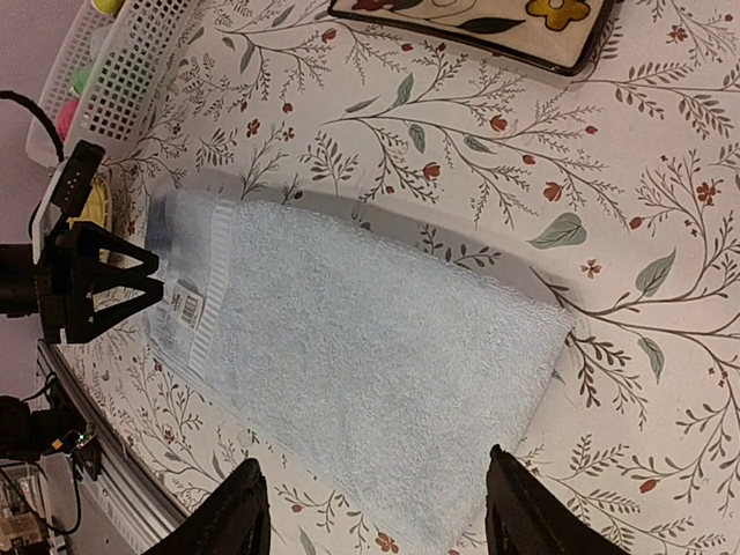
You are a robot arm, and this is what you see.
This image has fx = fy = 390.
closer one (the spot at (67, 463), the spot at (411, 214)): the spot at (411, 214)
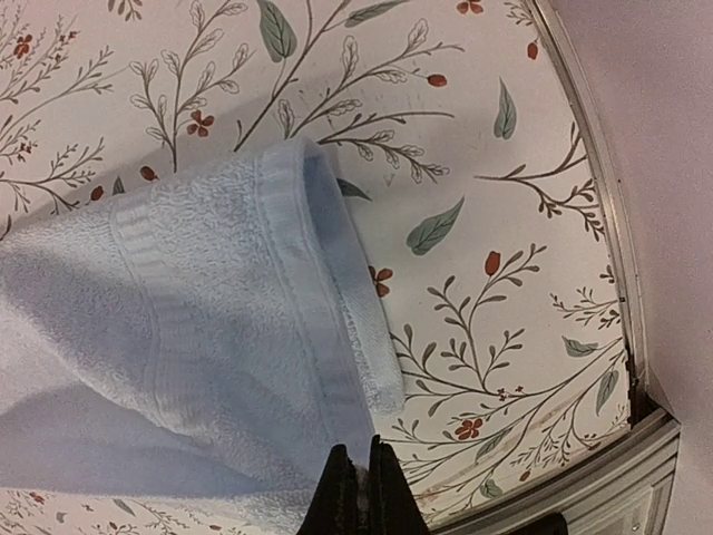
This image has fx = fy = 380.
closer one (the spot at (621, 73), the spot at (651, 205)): the spot at (621, 73)
